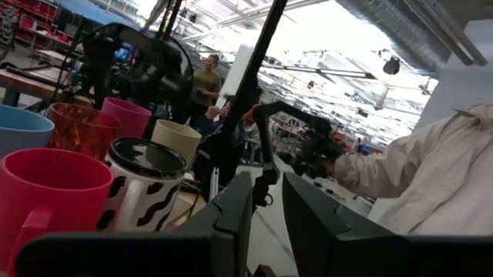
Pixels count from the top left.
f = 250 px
If this photo were printed on thin paper and viewed through the back against a light, would the red cup near [127, 111] appear to the left or right of the blue cup near [21, 137]? -> Left.
Which direction, left or right, should a viewer glance to move from the blue cup near [21, 137] over to the red cup near [127, 111] in this picture? -> Right.
First claim: the red cup near [127, 111] is nearer the camera than the blue cup near [21, 137]. Second claim: the blue cup near [21, 137] is nearer the camera than the red cup near [127, 111]. Which is false, the second claim or the first claim? -> The first claim.
If the red cup near [127, 111] were moved to exactly where the blue cup near [21, 137] is, would it look bigger in the photo? -> Yes.
